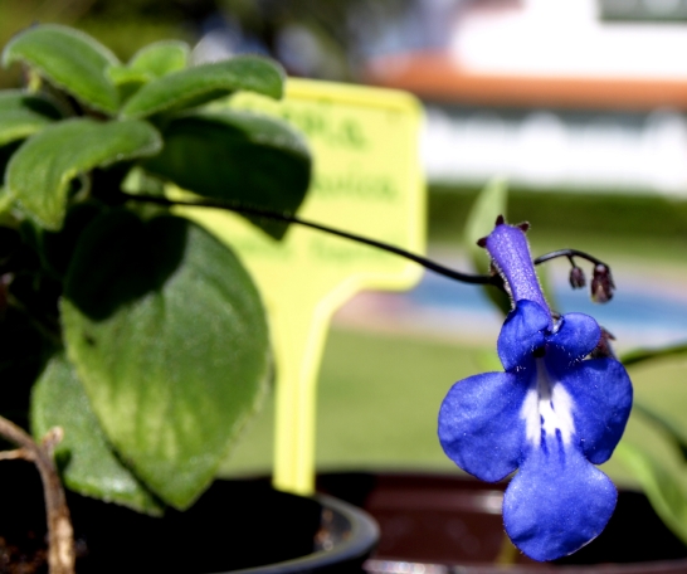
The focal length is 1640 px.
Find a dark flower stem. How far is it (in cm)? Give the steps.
Location: (356, 238)
Opposite edges: (122, 193), (598, 261)
Size in the image = √((598 - 122)² + (261 - 193)²) = 481 px
True size ≈ 8.4 cm
Depth = focal length · true size / size in the image = 1640 · 8.4 / 481 = 28.6 cm
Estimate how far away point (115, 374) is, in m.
0.298
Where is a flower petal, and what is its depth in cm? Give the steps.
Location: (556, 502)
Opposite edges: (527, 554), (583, 456)
Size in the image = √((583 - 527)² + (554 - 456)²) = 113 px
True size ≈ 1.6 cm
Depth = focal length · true size / size in the image = 1640 · 1.6 / 113 = 23.2 cm
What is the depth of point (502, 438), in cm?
24.4
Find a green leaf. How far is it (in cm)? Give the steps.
Location: (165, 346)
Opposite edges: (130, 213), (198, 495)
Size in the image = √((198 - 130)² + (495 - 213)²) = 290 px
True size ≈ 5.3 cm
Depth = focal length · true size / size in the image = 1640 · 5.3 / 290 = 30.0 cm
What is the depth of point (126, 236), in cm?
32.2
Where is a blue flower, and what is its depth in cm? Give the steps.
Location: (540, 414)
Opposite edges: (517, 228), (555, 558)
Size in the image = √((555 - 517)² + (558 - 228)²) = 332 px
True size ≈ 4.9 cm
Depth = focal length · true size / size in the image = 1640 · 4.9 / 332 = 24.2 cm
